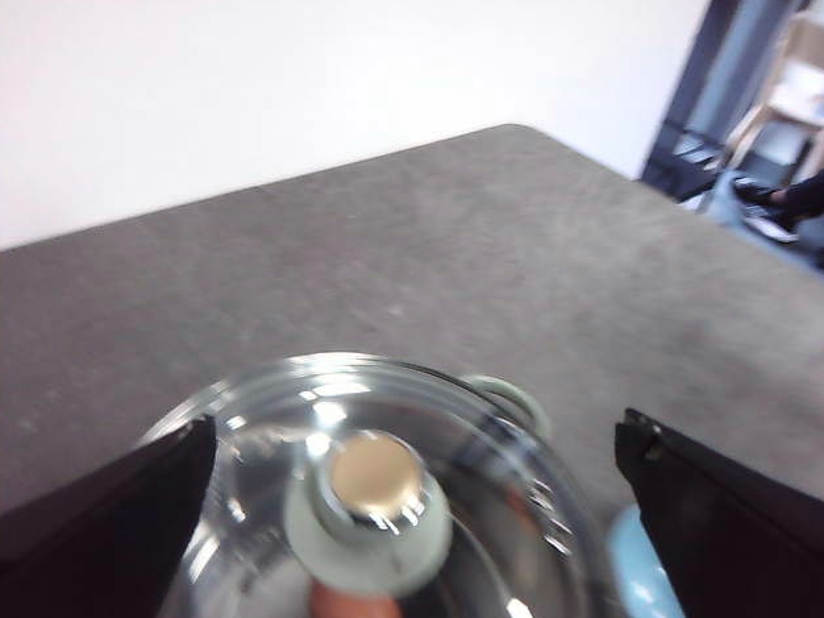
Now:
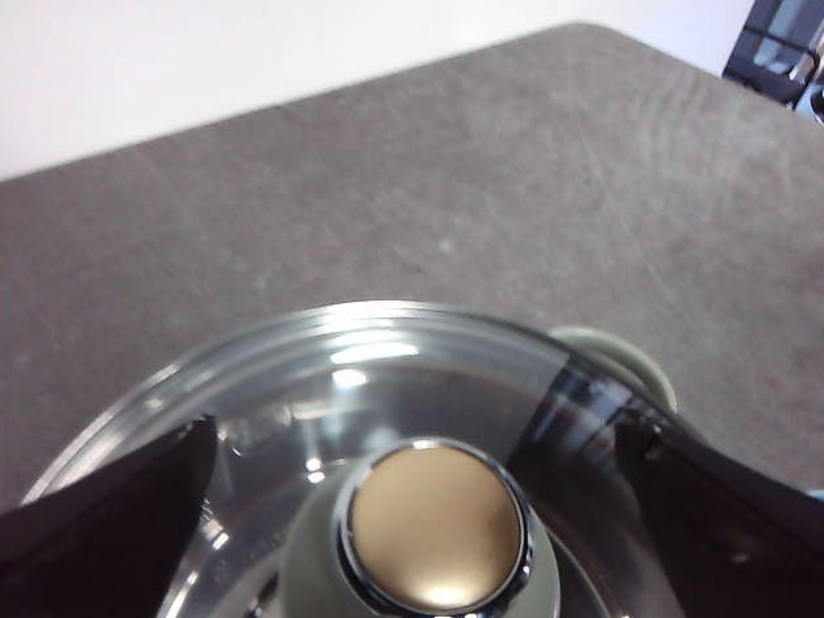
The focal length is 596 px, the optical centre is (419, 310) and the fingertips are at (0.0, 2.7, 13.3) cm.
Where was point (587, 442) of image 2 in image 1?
[490, 460]
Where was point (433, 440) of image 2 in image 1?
[376, 434]
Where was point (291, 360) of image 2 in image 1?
[281, 394]
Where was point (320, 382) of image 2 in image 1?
[301, 411]
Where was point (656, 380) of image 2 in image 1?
[536, 416]
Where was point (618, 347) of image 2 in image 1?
[513, 391]
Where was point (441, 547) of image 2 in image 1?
[376, 486]
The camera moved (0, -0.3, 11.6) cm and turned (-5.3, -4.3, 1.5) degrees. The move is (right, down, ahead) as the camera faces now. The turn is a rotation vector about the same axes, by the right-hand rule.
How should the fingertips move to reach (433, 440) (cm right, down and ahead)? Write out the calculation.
Match in image 1: (376, 434)
Lens distortion: small
Corrected for the turn = (376, 434) rotated by (5.3, 4.3, -1.5) degrees = (424, 378)
Shift in y = 378 - 440 = -62 px
Pixels from centre = 378 - 310 = 68 px
Depth = (focal length * move down - pixels from centre * move ahead) / shift = (596 * (-0.3) - 68 * 11.6) / (-62) = (-178.8 - 788.8) / (-62) = -967.6 / (-62) = 15.6 cm
Right of the camera = (x - centre x) * depth / focal length = (433 - 419) * 15.6 / 596 = 0.4 cm
Down from the camera = (y - centre y) * depth / focal length = (440 - 310) * 15.6 / 596 = 3.4 cm
From the fingertips = (right, down, depth) - fingertips = (0.4, 3.4, 15.6) - (0.0, 2.7, 13.3) = (0.4, 0.7, 2.3) cm
Between the fingers? no
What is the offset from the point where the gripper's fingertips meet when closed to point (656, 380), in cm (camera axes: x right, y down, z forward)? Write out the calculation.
Match in image 1: (536, 416)
Lens distortion: small
Corrected for the turn = (536, 416) rotated by (5.3, 4.3, -1.5) degrees = (584, 358)
Shift in x = 584 - 656 = -72 px
Pixels from centre = 584 - 419 = 165 px
Depth = (focal length * move right - pixels from centre * move ahead) / shift = (596 * 0 - 165 * 11.6) / (-72) = (0 - 1914) / (-72) = -1914 / (-72) = 26.6 cm
Right of the camera = (x - centre x) * depth / focal length = (656 - 419) * 26.6 / 596 = 10.6 cm
Down from the camera = (y - centre y) * depth / focal length = (380 - 310) * 26.6 / 596 = 3.1 cm
From the fingertips = (right, down, depth) - fingertips = (10.6, 3.1, 26.6) - (0.0, 2.7, 13.3) = (10.6, 0.4, 13.3) cm
Between the fingers? no
